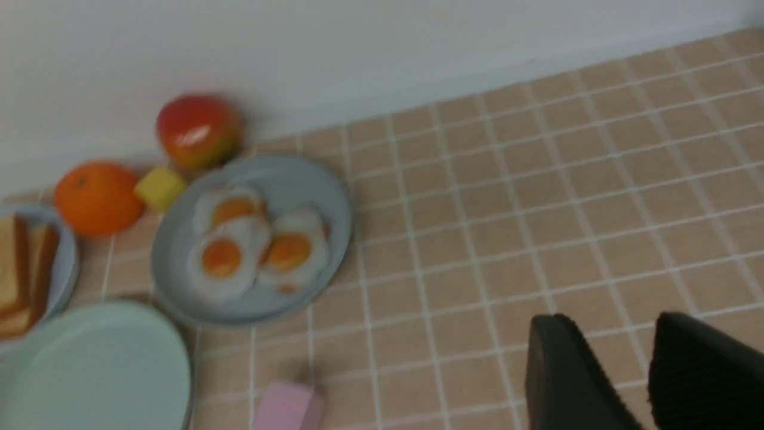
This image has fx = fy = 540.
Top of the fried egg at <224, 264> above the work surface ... 0.02 m.
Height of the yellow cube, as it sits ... 0.03 m.
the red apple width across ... 0.08 m.
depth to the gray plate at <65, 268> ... 0.53 m.
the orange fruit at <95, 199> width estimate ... 0.07 m.
